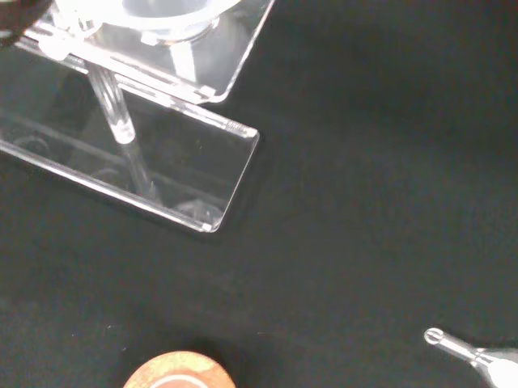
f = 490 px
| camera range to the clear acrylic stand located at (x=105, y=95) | 33.9 cm |
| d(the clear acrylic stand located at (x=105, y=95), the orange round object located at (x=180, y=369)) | 18.9 cm |
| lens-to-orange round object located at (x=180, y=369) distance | 32.0 cm |
